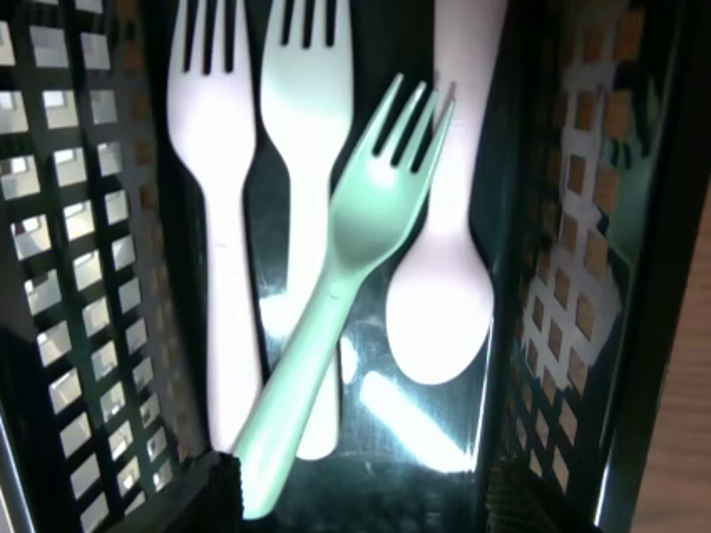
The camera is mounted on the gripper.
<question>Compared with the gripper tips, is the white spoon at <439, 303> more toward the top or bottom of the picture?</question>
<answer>The white spoon at <439, 303> is closer to the top edge than the gripper tips.</answer>
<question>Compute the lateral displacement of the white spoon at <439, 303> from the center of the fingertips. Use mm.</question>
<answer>To line the gripper up with the white spoon at <439, 303>, it needs to move 24mm to the right.</answer>
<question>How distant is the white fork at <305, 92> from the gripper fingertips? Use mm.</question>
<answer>The distance from the fingertips to the white fork at <305, 92> is 109mm.</answer>
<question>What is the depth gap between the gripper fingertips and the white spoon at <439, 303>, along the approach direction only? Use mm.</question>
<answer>Depth-wise, along the approach, the white spoon at <439, 303> lies in front of the fingers by 83mm.</answer>
